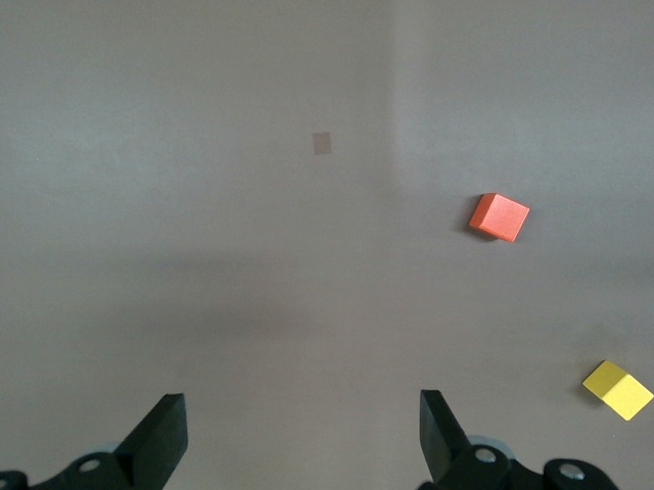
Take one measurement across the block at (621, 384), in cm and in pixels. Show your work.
Real span ≈ 4.9 cm
Endpoints: (607, 403), (630, 375)
Span in the image = √((630 - 607)² + (403 - 375)²) = 36 px
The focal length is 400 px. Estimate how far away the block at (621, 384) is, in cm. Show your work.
Depth = focal length × real span / span in the image = 400 × 4.9 / 36 = 54.4 cm
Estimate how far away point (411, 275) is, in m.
0.566
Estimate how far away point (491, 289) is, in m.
0.564
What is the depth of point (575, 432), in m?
0.587
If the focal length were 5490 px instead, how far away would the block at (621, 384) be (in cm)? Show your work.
Depth = focal length × real span / span in the image = 5490 × 4.9 / 36 = 747.3 cm
